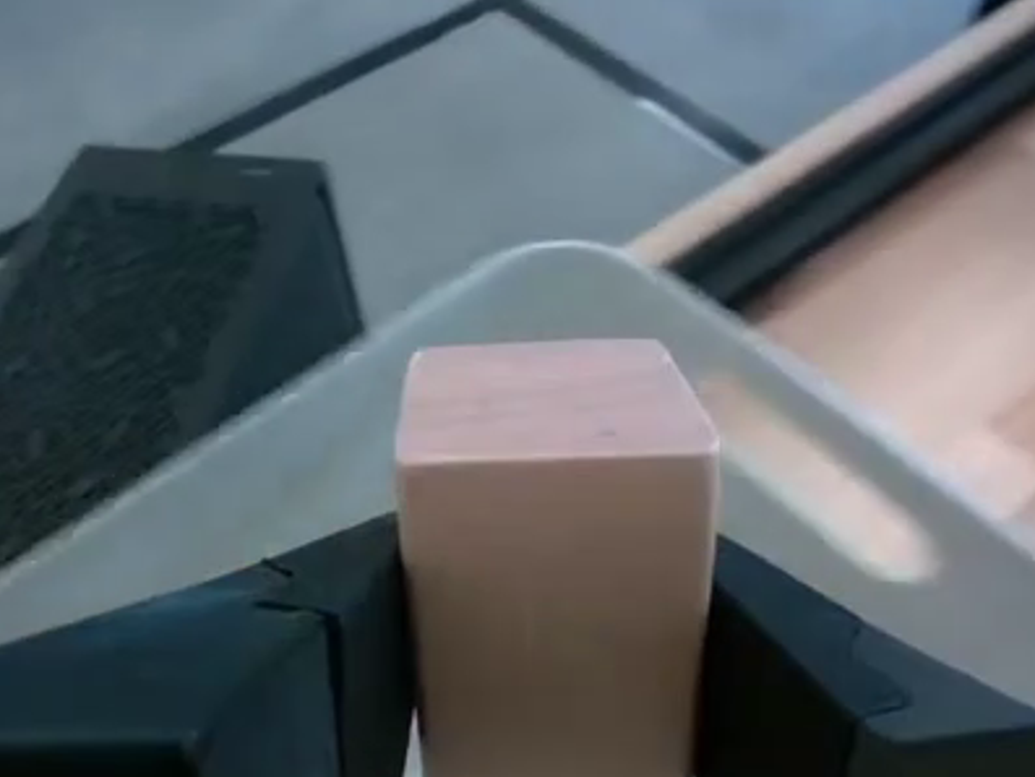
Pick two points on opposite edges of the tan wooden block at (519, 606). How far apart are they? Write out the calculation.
True span ≈ 2.9 cm
Edges: (410, 606), (707, 606)
Apparent span = 707 − 410 = 297 px
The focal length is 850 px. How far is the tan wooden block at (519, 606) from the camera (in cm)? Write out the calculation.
Depth = focal length × true span ÷ apparent span = 850 × 2.9 ÷ 297 = 8.3 cm
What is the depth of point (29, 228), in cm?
67.5
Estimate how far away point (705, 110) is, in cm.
162.1
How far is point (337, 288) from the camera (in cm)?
73.5
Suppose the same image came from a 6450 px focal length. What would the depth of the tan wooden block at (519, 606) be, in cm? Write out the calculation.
Depth = focal length × true span ÷ apparent span = 6450 × 2.9 ÷ 297 = 63.0 cm
